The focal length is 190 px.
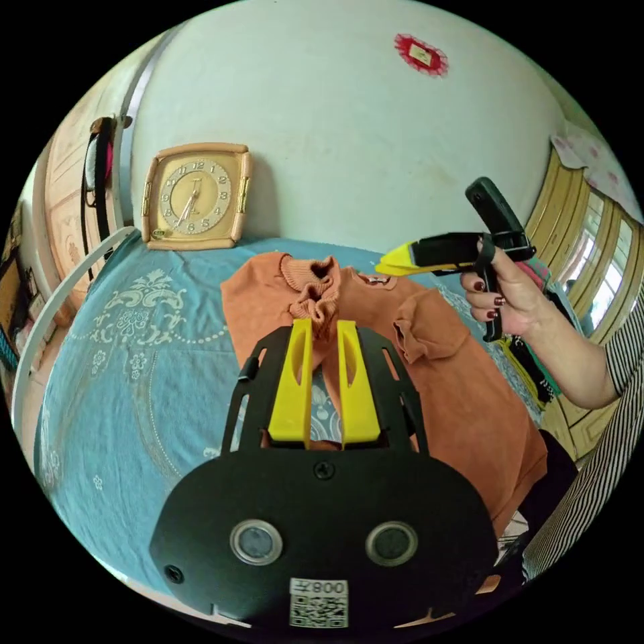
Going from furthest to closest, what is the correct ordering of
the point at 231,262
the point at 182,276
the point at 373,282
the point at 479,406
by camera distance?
the point at 373,282 → the point at 231,262 → the point at 182,276 → the point at 479,406

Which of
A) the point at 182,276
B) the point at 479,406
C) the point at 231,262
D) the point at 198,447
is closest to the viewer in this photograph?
the point at 198,447

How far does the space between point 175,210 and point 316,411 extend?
0.789 meters

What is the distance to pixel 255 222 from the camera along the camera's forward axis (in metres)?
0.675

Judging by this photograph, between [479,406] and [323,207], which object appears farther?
[323,207]

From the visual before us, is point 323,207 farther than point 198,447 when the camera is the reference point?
Yes

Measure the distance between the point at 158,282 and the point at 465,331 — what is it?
0.989 metres

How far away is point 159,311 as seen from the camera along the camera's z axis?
34.2 centimetres

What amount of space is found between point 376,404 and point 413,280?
81.0cm

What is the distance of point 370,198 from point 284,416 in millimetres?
903

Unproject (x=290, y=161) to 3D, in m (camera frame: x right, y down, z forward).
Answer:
(-0.128, -0.620, 0.535)

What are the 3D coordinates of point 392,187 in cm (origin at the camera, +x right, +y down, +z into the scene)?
(30.6, -62.7, 67.5)

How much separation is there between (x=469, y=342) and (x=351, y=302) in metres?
0.437

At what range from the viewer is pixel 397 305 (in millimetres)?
567

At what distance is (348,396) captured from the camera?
7.5 cm

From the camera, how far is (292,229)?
74.2 centimetres

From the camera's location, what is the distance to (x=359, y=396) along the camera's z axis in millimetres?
75

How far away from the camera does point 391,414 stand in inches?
2.64

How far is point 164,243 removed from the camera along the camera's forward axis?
1.594ft

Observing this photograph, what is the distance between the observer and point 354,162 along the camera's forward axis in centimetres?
57.9

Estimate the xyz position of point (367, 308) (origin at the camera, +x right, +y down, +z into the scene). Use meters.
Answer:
(0.123, -0.053, 0.526)

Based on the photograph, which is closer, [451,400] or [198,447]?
[198,447]

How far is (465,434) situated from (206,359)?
1.784ft
